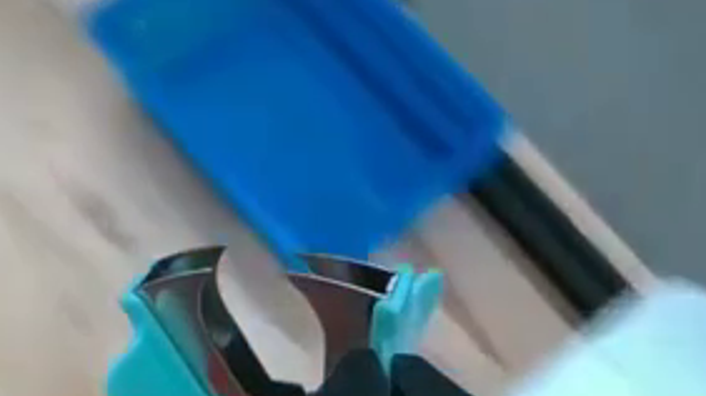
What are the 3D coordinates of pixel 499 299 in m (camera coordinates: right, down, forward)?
(0.068, 0.048, 0.385)

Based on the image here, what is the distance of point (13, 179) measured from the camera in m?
0.361

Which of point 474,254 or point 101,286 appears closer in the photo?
point 101,286

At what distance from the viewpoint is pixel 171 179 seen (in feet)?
1.232

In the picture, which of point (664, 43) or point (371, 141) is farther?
point (664, 43)

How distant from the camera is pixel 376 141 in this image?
0.398 m

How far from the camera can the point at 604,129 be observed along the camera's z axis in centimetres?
144.1

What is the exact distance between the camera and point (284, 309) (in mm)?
363

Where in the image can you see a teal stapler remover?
(156,374)

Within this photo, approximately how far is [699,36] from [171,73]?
140.0 centimetres

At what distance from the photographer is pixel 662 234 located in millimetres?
1385

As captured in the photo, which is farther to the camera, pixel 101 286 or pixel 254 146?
pixel 254 146

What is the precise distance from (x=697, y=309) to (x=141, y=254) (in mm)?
231

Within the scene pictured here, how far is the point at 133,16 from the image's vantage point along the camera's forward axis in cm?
35.1

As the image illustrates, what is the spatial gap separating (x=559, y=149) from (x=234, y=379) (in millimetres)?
1329

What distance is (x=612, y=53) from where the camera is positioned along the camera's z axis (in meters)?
1.505

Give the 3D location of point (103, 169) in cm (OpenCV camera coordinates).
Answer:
(-11.5, -1.3, 37.1)

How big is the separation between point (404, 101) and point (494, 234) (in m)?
0.077
